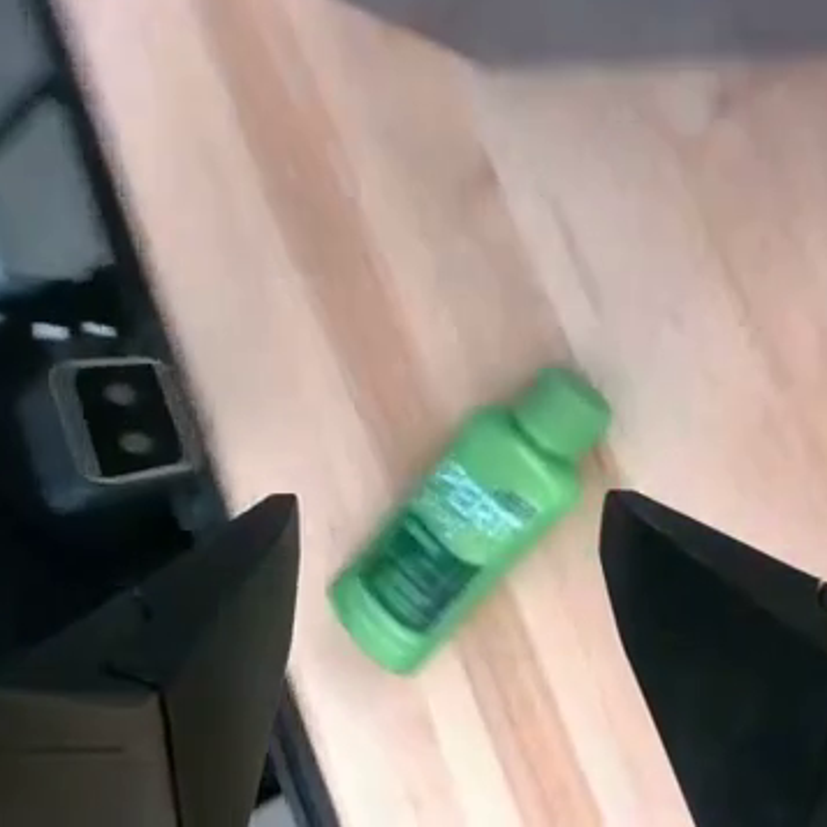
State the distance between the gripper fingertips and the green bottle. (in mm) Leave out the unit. 86
